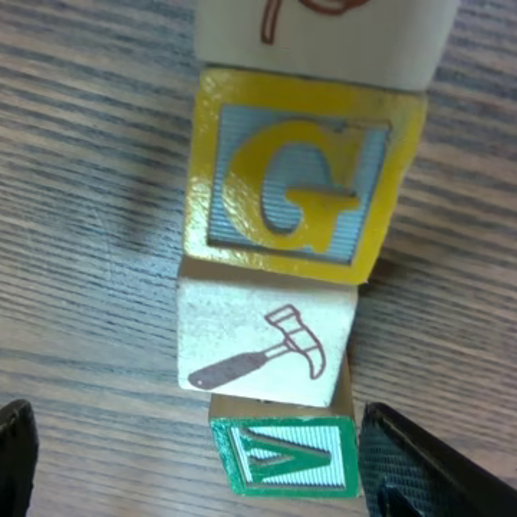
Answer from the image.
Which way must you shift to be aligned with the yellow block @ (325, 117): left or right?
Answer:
right
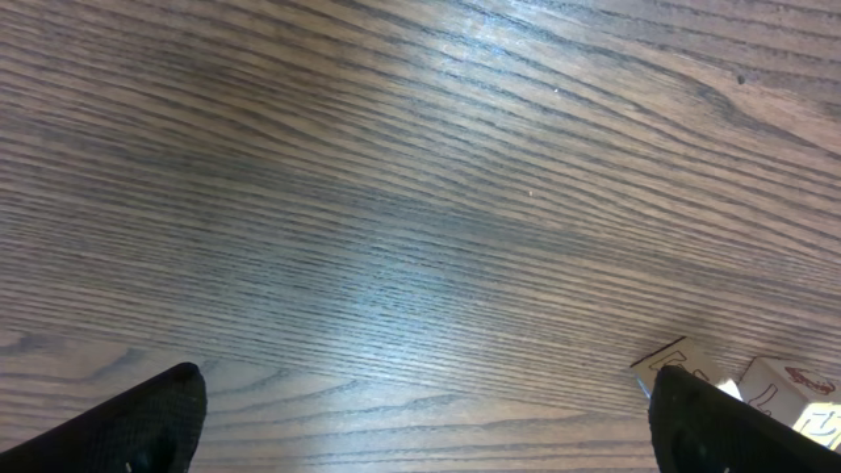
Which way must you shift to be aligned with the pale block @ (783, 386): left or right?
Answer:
right
